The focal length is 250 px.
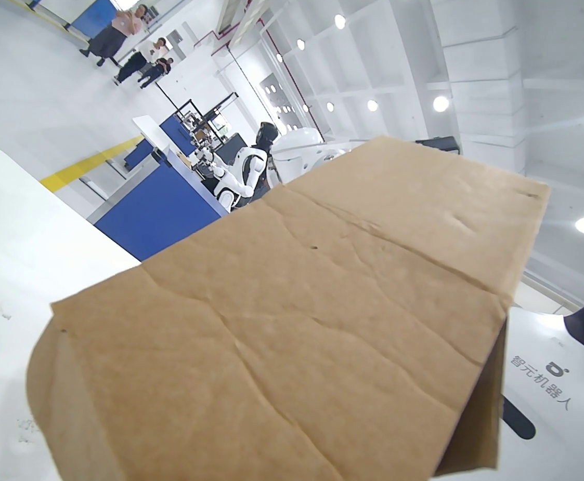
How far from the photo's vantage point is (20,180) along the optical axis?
403mm

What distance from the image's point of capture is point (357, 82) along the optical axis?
22.598ft

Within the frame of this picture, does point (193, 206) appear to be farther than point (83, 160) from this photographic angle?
No

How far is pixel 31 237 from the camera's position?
1.165ft

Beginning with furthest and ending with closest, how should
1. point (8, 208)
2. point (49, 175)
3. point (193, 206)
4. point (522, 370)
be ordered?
1. point (49, 175)
2. point (193, 206)
3. point (8, 208)
4. point (522, 370)

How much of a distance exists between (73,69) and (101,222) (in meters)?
3.92

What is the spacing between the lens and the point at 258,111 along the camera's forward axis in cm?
577.4

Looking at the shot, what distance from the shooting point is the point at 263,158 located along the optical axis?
7.720 feet

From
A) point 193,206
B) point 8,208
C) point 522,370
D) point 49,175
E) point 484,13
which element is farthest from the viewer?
point 484,13

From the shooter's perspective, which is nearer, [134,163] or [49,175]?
[49,175]

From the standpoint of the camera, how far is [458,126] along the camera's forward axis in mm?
6770

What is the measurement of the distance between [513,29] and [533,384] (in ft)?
25.21

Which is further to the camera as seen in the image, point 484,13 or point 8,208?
point 484,13

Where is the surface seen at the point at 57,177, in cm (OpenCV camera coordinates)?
(-161.0, -44.2, 159.2)

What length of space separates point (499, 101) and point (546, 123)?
3.555 ft

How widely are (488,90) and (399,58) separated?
2136 millimetres

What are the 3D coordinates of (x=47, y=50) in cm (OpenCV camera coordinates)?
(-303.8, -240.1, 280.2)

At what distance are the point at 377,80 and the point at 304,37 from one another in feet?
7.25

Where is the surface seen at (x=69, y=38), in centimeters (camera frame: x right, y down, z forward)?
(-390.1, -360.0, 402.9)

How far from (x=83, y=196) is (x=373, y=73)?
23.997 ft

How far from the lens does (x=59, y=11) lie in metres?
3.62

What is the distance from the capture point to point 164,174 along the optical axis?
3.150 ft

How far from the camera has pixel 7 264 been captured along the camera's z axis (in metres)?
0.29
